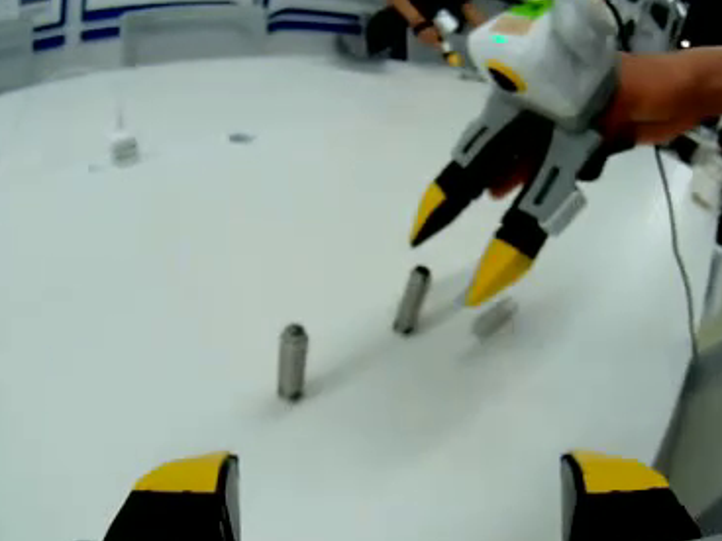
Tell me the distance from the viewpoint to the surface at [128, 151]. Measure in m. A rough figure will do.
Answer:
0.42
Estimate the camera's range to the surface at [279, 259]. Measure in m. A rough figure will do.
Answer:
0.35
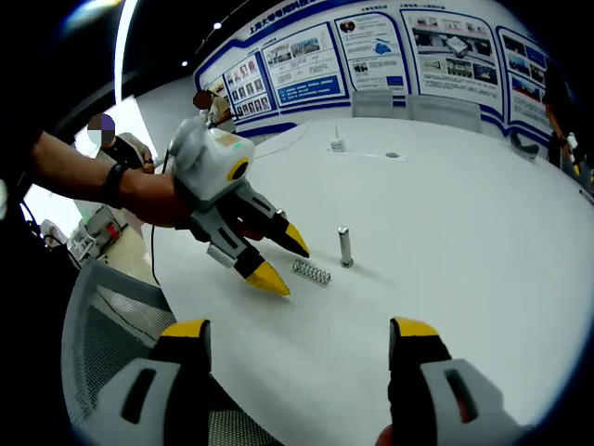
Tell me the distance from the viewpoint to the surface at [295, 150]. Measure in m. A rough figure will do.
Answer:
0.67
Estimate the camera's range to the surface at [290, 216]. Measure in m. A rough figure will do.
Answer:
0.36
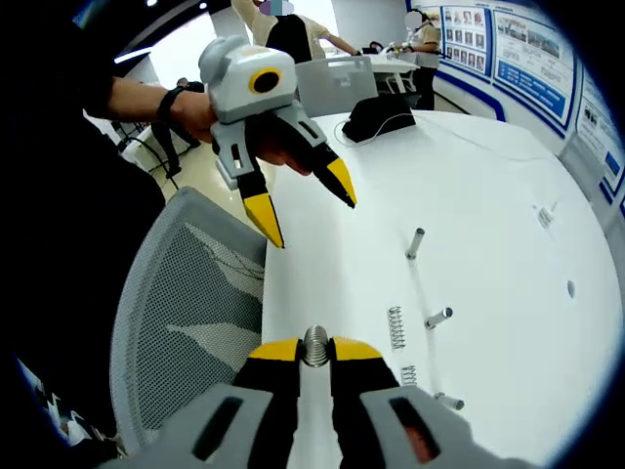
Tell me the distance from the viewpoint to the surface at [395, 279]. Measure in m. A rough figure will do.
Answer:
0.26
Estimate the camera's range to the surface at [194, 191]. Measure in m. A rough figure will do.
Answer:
0.24
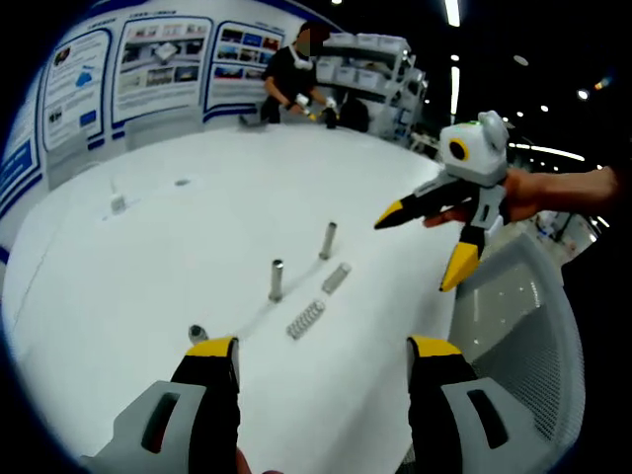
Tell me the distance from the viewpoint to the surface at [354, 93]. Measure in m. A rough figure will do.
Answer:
2.26
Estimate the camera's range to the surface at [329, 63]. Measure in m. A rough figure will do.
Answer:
1.95
